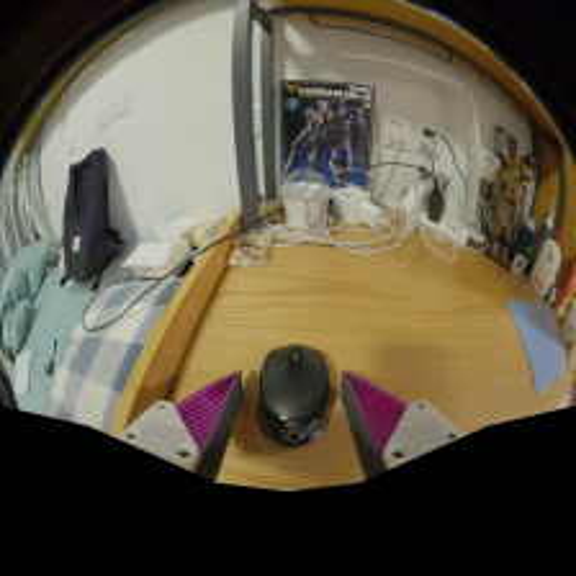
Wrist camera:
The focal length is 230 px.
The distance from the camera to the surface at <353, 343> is 238 mm.
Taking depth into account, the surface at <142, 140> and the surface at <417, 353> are 847 mm apart.
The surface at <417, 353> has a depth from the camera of 219 mm.
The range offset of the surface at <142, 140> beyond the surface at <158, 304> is 154 mm.
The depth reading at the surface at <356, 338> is 243 mm.
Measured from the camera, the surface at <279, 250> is 376 mm away.
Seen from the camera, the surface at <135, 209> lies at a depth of 647 mm.
